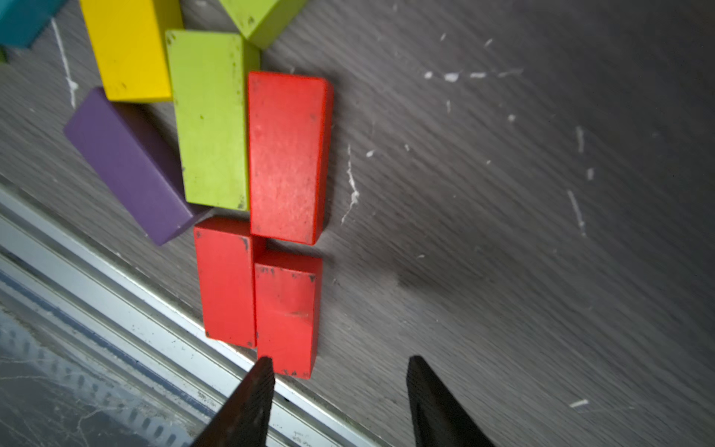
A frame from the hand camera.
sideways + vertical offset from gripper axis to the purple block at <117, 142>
9.4 centimeters to the left and 7.1 centimeters up.
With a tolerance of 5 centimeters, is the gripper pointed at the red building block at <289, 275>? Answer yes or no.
Yes.
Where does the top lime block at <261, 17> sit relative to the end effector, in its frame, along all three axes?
Shift 2.8 centimeters to the left, 10.8 centimeters up and 3.7 centimeters forward.
